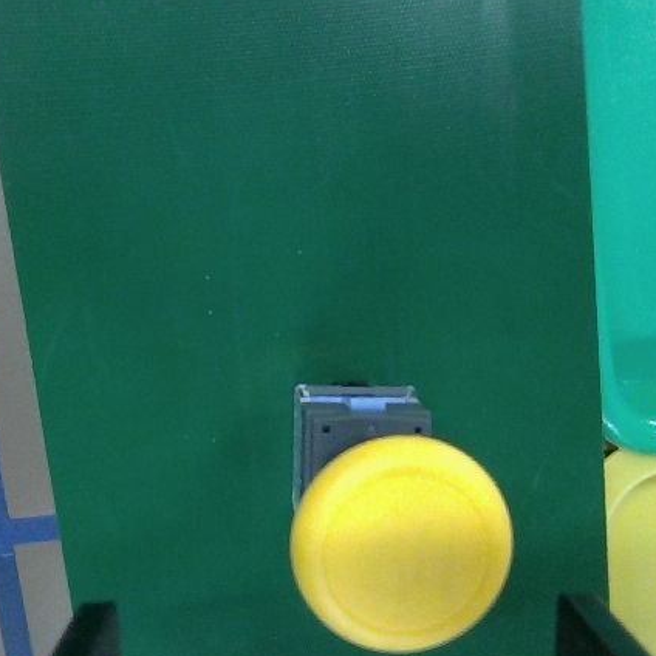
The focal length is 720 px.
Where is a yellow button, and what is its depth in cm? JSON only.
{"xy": [403, 540], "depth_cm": 13.4}
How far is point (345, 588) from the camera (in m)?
0.134
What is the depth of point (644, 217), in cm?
25.5
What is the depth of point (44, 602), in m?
0.270
